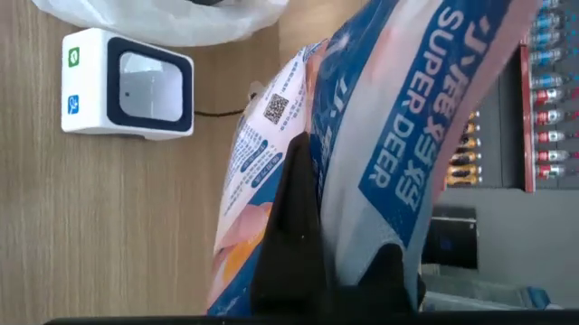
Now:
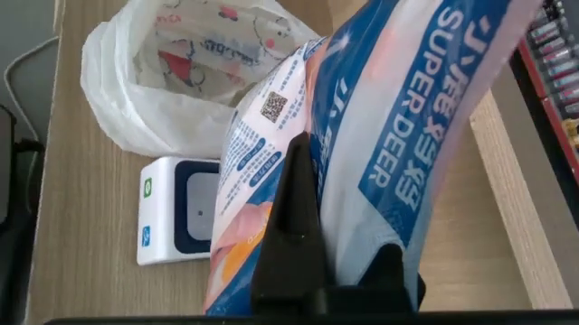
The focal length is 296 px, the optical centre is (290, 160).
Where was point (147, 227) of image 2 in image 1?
[75, 97]
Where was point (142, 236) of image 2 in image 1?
[68, 104]
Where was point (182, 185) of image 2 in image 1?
[114, 61]
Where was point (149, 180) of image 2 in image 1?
[76, 49]
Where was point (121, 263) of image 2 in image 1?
[44, 126]
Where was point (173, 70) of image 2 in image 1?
out of view
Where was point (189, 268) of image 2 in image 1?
[113, 142]
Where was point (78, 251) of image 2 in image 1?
out of view
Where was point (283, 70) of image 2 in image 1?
moved
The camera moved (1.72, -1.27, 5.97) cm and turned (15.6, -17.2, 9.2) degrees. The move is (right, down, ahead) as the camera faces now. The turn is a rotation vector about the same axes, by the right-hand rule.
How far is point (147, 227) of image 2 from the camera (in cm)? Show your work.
In image 1: (75, 97)
Lens distortion: small
Corrected for the turn = (75, 97) rotated by (-15.6, 17.2, -9.2) degrees = (190, 205)
Parallax in x = 190 - 147 = 43 px
Pixels from centre = 190 - 290 = -100 px
Depth = (focal length * move right - pixels from centre * move ahead) / parallax = (296 * 1.72 - (-100) * 5.97) / 43 = (509.12 - (-597)) / 43 = 1106.12 / 43 = 25.7 cm
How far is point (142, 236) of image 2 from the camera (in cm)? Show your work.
In image 1: (68, 104)
Lens distortion: small
Corrected for the turn = (68, 104) rotated by (-15.6, 17.2, -9.2) degrees = (185, 212)
Parallax in x = 185 - 142 = 43 px
Pixels from centre = 185 - 290 = -105 px
Depth = (focal length * move right - pixels from centre * move ahead) / parallax = (296 * 1.72 - (-105) * 5.97) / 43 = (509.12 - (-626.85)) / 43 = 1135.97 / 43 = 26.4 cm
